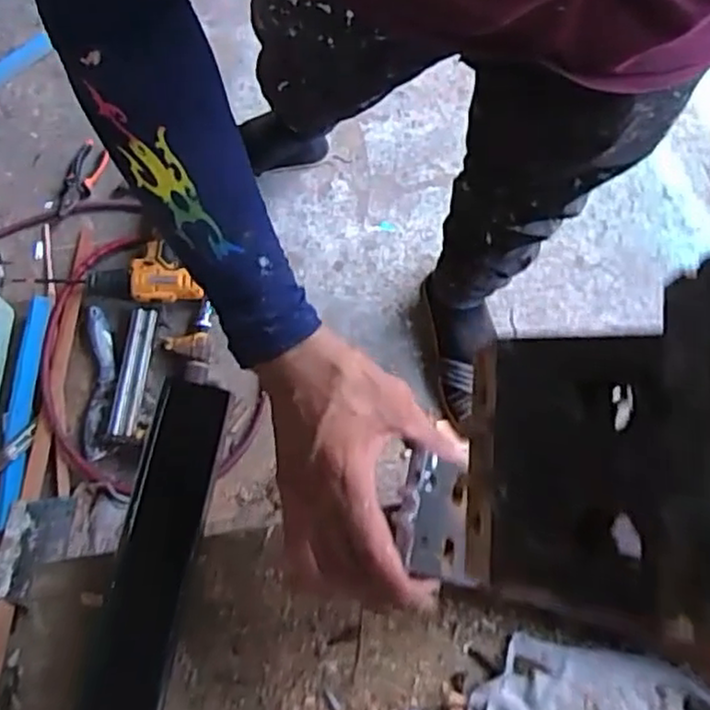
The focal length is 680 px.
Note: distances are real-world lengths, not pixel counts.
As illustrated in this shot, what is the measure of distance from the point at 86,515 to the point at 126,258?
386mm

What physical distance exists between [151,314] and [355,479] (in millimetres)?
746

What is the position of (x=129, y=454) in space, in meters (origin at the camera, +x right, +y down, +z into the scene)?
(-0.345, 0.139, 1.044)

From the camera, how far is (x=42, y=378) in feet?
3.385

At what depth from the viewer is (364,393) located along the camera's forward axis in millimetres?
425

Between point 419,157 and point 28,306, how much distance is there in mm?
718

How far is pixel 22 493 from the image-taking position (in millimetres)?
1001

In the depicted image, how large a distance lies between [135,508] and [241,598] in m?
0.094

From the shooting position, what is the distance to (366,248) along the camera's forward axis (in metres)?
1.159

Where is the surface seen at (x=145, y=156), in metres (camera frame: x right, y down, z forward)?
(-0.118, -0.112, 0.357)

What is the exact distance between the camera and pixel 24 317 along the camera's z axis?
3.433 ft

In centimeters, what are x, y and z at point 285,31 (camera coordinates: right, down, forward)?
(-6.6, -31.0, 59.8)

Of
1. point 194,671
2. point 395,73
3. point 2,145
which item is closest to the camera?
point 194,671

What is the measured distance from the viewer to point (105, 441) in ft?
3.418

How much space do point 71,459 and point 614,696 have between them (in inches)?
31.01

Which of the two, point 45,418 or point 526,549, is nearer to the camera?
point 526,549

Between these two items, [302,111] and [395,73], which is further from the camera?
[302,111]

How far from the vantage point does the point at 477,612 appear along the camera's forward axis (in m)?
0.510

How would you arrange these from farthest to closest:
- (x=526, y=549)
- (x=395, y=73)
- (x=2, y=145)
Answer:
(x=2, y=145) > (x=395, y=73) > (x=526, y=549)

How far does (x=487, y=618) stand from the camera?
509mm

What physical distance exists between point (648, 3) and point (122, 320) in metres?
0.855

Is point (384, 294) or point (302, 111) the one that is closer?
point (302, 111)

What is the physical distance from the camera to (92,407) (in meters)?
1.044
